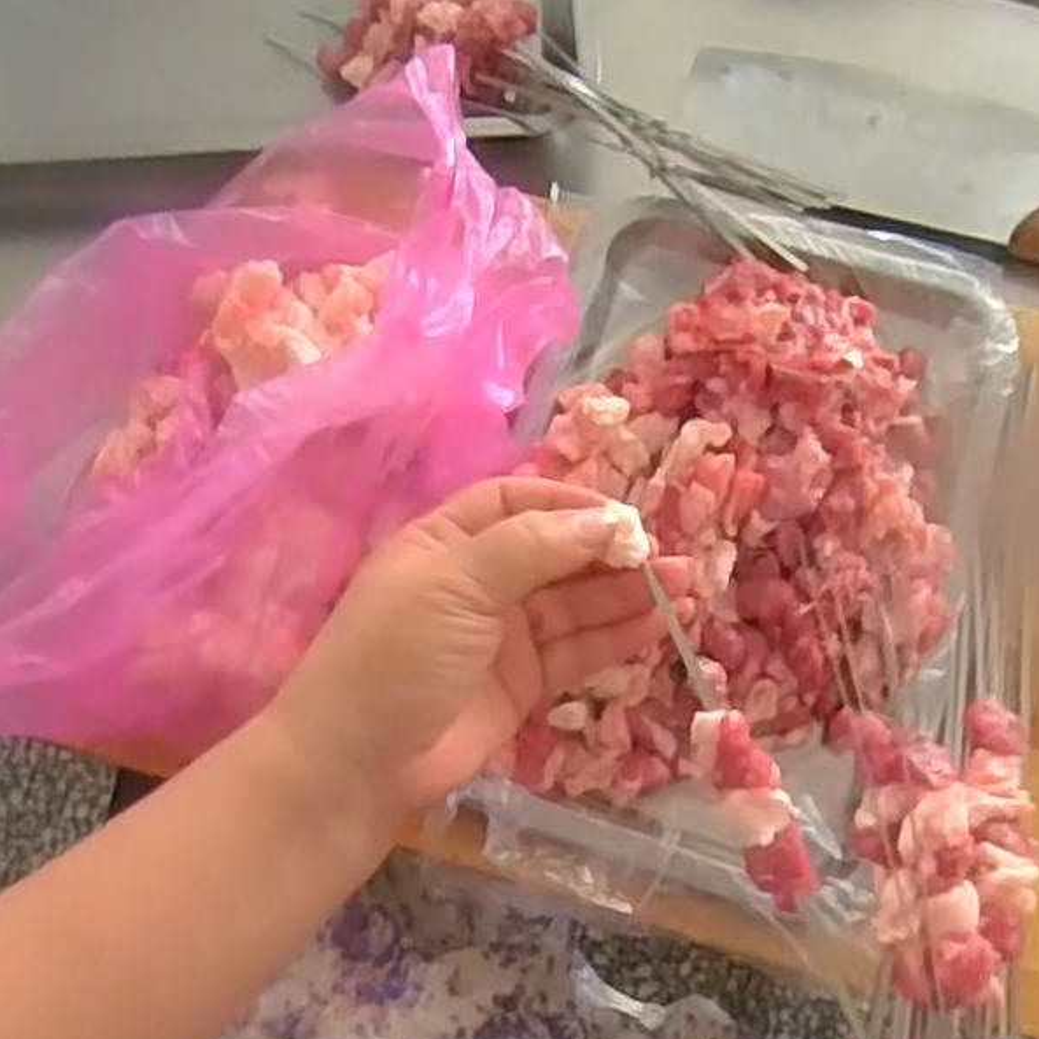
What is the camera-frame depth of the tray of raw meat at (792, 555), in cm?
50.4
